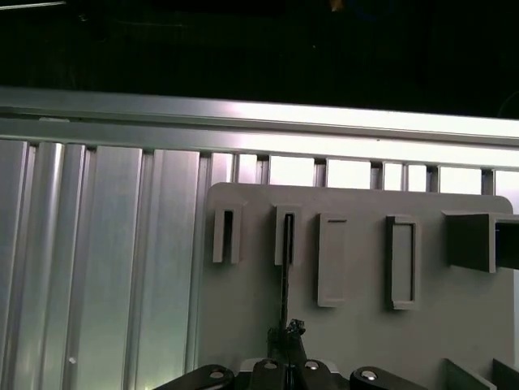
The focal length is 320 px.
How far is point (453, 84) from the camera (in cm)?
101.7
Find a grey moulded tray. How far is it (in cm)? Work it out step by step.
Position in the image: (388, 292)
Opposite edges: (202, 280), (512, 295)
Apparent span = sqrt((512 - 202)**2 + (295 - 280)**2) = 310 px
True span ~ 20.8 cm
Distance = focal length * true span / apparent span = 320 * 20.8 / 310 = 21.5 cm
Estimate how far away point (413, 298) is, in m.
0.200
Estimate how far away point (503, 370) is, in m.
0.201
